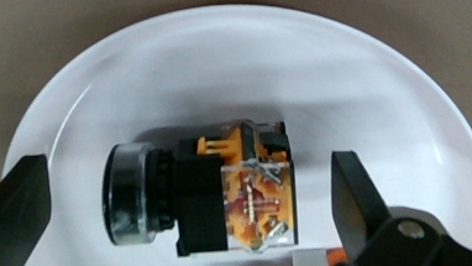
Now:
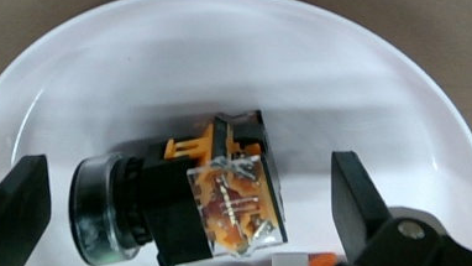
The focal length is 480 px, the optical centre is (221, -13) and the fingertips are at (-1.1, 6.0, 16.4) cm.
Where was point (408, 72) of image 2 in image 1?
[410, 73]
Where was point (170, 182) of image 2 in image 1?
[202, 176]
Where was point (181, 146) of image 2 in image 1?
[211, 145]
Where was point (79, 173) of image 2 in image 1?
[114, 158]
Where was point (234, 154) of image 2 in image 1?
[261, 157]
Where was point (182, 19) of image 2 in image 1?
[201, 33]
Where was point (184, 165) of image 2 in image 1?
[215, 162]
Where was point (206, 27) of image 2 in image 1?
[224, 39]
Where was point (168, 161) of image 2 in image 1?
[200, 157]
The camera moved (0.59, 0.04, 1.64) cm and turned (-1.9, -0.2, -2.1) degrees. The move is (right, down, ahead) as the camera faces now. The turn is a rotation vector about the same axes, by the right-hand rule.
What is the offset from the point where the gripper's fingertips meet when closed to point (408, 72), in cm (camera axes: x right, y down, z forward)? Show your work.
Same point in image 1: (410, 73)
Lens distortion: small
Without the rotation = (410, 73) rotated by (1.9, 0.2, 2.1) degrees = (408, 64)
Disparity in y = 64 − 72 = -8 px, too small to triangulate
Depth ≈ 14.7 cm
Right of the camera = (x − centre x) × depth / focal length = (408 − 221) × 14.7 / 480 = 5.7 cm
Down from the camera = (y − centre y) × depth / focal length = (72 − (-13)) × 14.7 / 480 = 2.6 cm
Offset = (right, down, depth) − fingertips = (5.7, 2.6, 14.7) − (-1.1, 6.0, 16.4) = (6.8, -3.4, -1.7) cm
Would closing now pinch that exact spot? no
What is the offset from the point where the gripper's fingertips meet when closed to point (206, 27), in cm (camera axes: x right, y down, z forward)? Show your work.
Same point in image 1: (224, 39)
Lens distortion: small
Without the rotation = (224, 39) rotated by (1.9, 0.2, 2.1) degrees = (224, 23)
Disparity in x = 224 − 206 = 18 px
Pixels from centre = 224 − 221 = 3 px
Depth = (focal length × move right − pixels from centre × move ahead) / disparity = (480 × 0.59 − 3 × 1.64) / 18 = (283.2 − 4.92) / 18 = 278.28 / 18 = 15.5 cm
Right of the camera = (x − centre x) × depth / focal length = (206 − 221) × 15.5 / 480 = -0.5 cm
Down from the camera = (y − centre y) × depth / focal length = (27 − (-13)) × 15.5 / 480 = 1.3 cm
Offset = (right, down, depth) − fingertips = (-0.5, 1.3, 15.5) − (-1.1, 6.0, 16.4) = (0.6, -4.7, -0.9) cm
Would closing now pinch that exact spot? no
